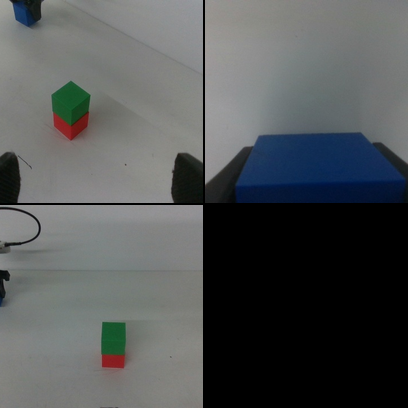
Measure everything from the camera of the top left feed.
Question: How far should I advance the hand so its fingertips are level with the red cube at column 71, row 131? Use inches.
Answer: 13.4 inches more.

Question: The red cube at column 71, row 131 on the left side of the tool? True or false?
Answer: true

